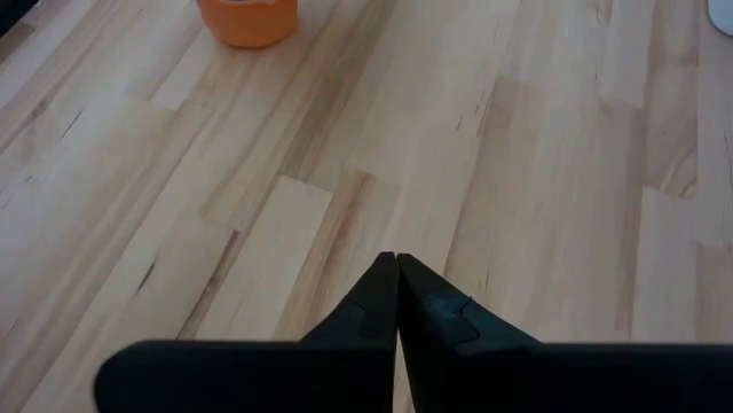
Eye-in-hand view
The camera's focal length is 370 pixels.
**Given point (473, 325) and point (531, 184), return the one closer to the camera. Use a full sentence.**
Between point (473, 325) and point (531, 184), the one that comes first in depth is point (473, 325).

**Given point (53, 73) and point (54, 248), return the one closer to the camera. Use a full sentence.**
Between point (53, 73) and point (54, 248), the one that comes first in depth is point (54, 248).

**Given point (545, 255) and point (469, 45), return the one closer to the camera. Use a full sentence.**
Between point (545, 255) and point (469, 45), the one that comes first in depth is point (545, 255).

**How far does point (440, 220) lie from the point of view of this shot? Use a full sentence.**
Point (440, 220) appears at a camera distance of 276 mm.

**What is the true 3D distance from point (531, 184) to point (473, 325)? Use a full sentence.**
As the crow flies, point (531, 184) to point (473, 325) is 258 mm.

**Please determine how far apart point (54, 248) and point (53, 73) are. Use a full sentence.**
A string stretched from point (54, 248) to point (53, 73) would measure 144 mm.

